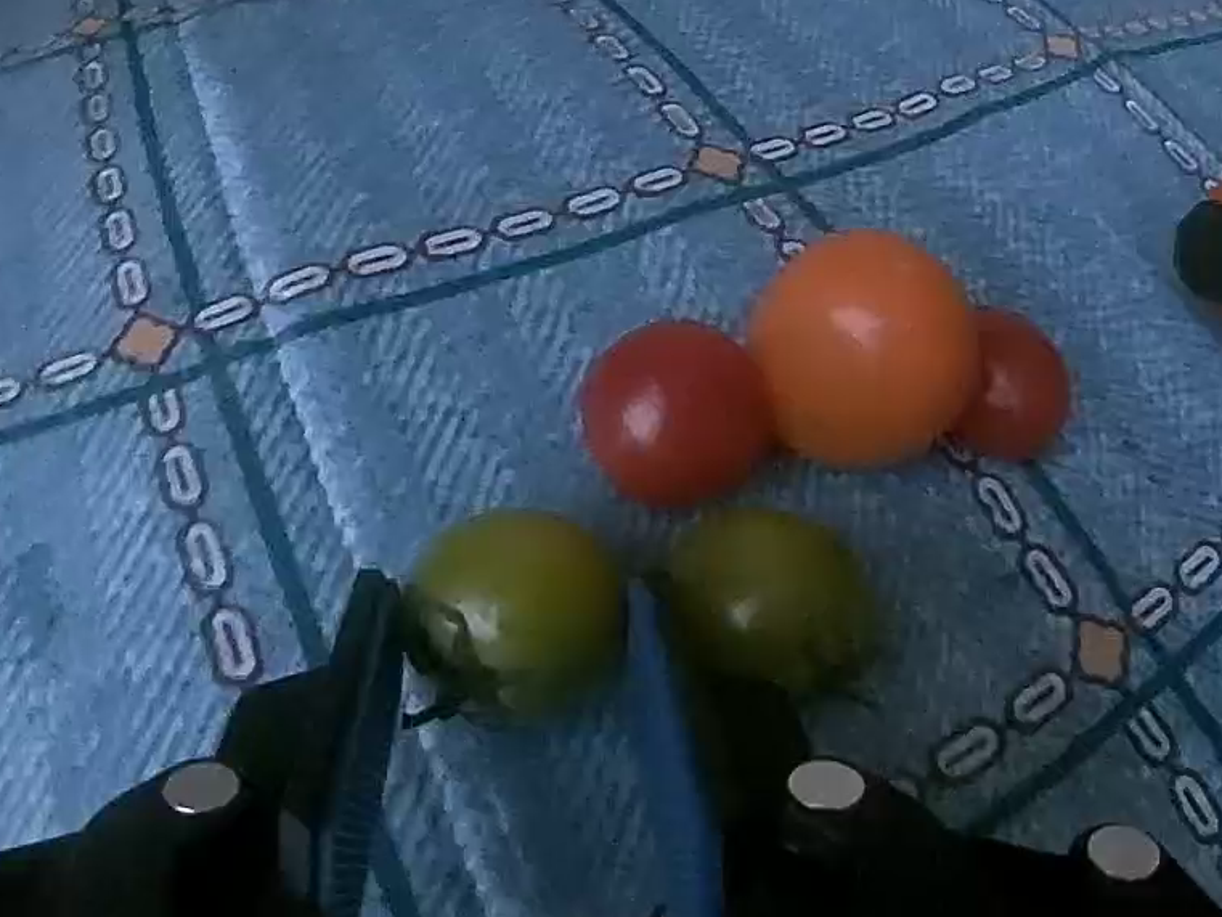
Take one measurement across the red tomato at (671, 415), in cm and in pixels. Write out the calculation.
Real span ≈ 2.9 cm
Edges: (586, 451), (761, 378)
Span in pixels = sqrt((761 - 586)^2 + (451 - 378)^2) = 190 px
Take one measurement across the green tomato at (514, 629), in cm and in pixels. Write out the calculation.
Real span ≈ 2.6 cm
Edges: (514, 509), (514, 718)
Span in pixels = 718 - 509 = 209 px
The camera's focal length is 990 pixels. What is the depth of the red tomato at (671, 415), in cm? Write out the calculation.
Depth = focal length * real span / span in pixels = 990 * 2.9 / 190 = 15.1 cm
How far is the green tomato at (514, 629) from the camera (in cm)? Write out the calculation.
Depth = focal length * real span / span in pixels = 990 * 2.6 / 209 = 12.3 cm
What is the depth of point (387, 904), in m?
0.114
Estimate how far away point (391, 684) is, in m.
0.107
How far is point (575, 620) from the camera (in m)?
0.113
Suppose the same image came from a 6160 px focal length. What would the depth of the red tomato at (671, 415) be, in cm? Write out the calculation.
Depth = focal length * real span / span in pixels = 6160 * 2.9 / 190 = 94.0 cm
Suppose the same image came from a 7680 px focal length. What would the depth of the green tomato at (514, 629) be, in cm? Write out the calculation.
Depth = focal length * real span / span in pixels = 7680 * 2.6 / 209 = 95.5 cm
